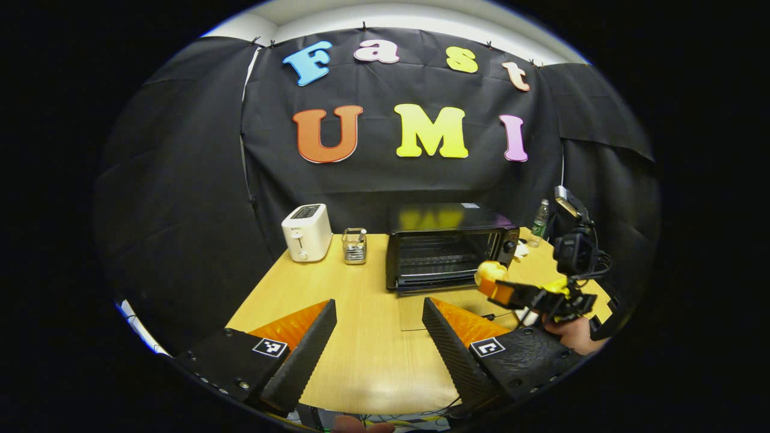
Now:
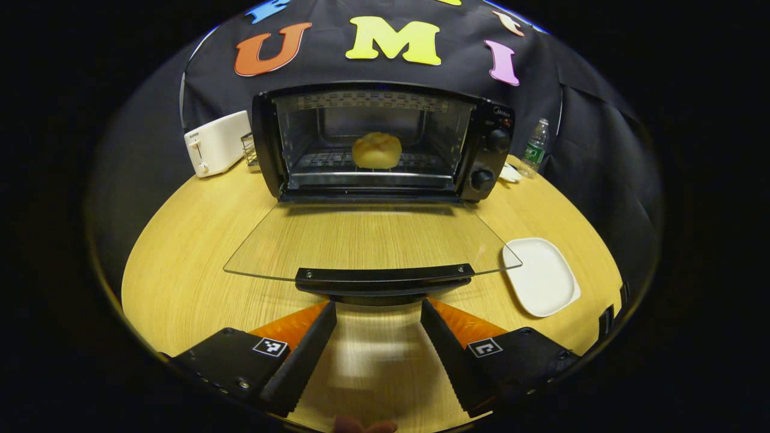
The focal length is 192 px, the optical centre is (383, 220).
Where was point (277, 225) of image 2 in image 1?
[391, 305]
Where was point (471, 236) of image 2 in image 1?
hidden
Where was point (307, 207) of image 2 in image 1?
[407, 292]
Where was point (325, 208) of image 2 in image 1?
[419, 291]
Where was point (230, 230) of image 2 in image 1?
[360, 306]
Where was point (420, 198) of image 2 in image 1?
[469, 282]
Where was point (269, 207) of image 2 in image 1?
[380, 292]
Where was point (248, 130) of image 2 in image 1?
[327, 220]
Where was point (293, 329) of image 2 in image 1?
on the gripper
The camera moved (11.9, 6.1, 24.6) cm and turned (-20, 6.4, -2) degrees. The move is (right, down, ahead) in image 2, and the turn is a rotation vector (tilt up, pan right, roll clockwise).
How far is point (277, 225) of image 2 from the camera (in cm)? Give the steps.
Match in image 1: (391, 305)
Lens distortion: too large to triangulate
Estimated depth ≈ 24.2 cm
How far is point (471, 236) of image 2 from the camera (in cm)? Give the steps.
Match in image 1: hidden, so can't triangulate
Estimated depth ≈ 24.6 cm
